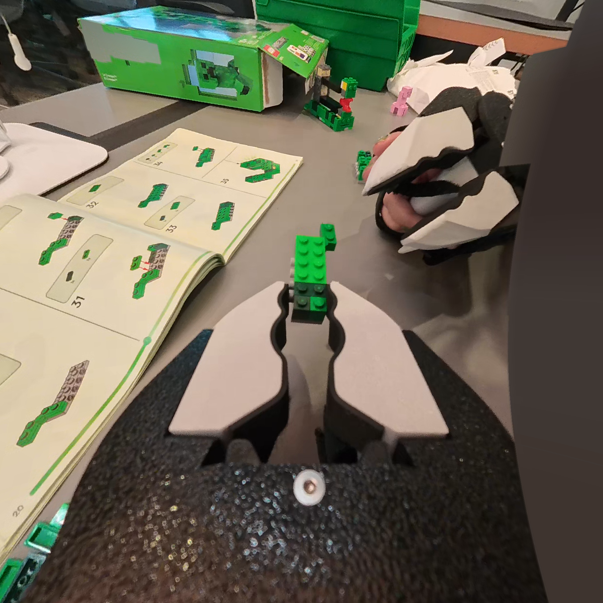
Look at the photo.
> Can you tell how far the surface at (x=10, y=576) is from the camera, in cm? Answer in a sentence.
From where the picture was taken, the surface at (x=10, y=576) is about 10.8 centimetres away.
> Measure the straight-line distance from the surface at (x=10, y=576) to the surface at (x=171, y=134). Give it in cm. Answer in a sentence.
The surface at (x=171, y=134) lies at a distance from the surface at (x=10, y=576) of about 41.9 centimetres.
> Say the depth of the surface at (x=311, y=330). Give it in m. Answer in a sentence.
The surface at (x=311, y=330) has a depth from the camera of 0.190 metres.
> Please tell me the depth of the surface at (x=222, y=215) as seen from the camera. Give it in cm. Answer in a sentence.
The surface at (x=222, y=215) appears at a camera distance of 25.7 centimetres.
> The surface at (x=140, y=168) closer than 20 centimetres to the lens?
no
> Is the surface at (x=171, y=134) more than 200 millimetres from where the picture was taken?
yes
